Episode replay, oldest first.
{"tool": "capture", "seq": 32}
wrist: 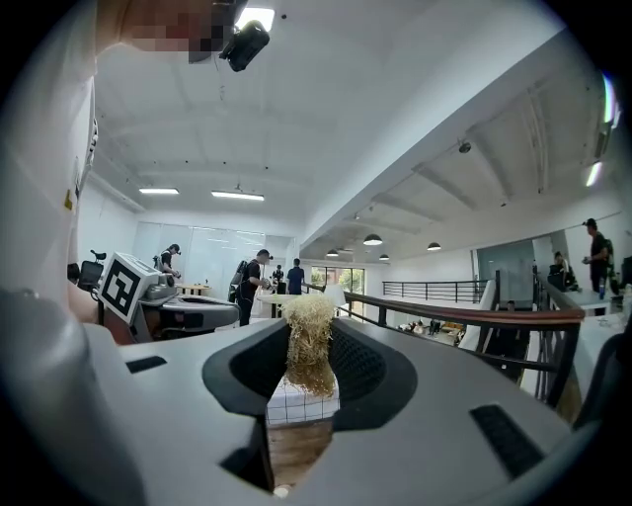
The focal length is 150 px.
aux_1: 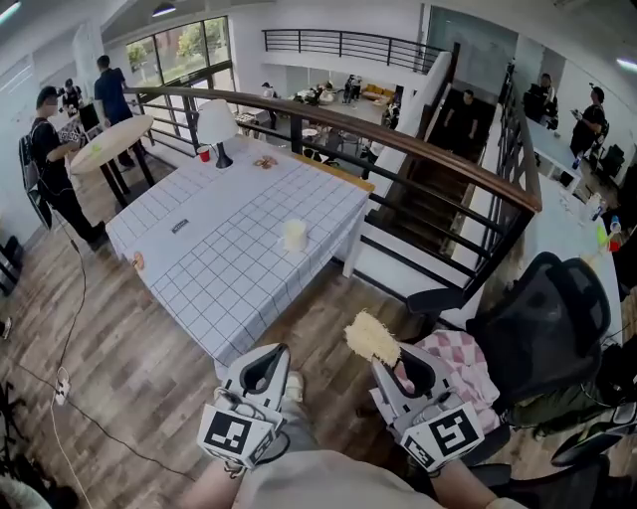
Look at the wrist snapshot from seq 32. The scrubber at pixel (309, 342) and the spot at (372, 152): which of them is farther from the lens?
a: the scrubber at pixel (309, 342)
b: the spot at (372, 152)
b
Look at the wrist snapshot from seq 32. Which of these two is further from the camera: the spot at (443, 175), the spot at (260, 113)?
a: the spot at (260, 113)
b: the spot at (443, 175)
b
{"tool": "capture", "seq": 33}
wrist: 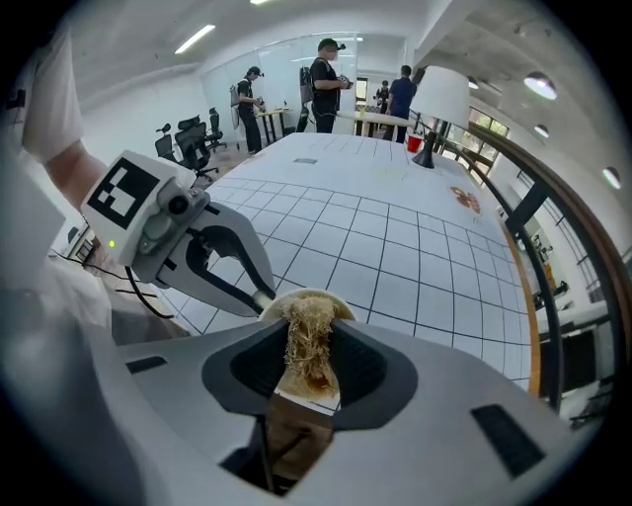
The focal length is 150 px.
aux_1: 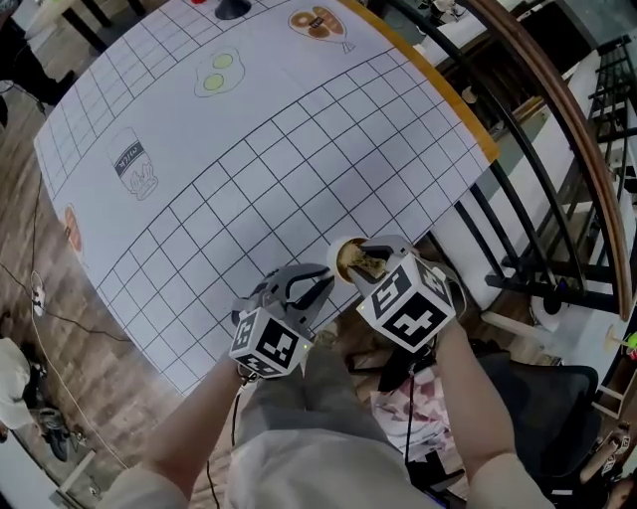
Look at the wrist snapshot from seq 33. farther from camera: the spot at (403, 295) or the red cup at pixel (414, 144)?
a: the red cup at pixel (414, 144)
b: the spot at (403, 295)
a
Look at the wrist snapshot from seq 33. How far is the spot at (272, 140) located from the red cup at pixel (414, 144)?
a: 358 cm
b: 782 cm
a
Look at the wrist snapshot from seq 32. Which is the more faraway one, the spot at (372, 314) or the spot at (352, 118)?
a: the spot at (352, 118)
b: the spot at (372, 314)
b
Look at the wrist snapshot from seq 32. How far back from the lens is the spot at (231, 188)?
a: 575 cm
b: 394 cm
b
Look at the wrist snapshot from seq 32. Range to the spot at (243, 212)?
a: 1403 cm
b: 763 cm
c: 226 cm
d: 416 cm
d
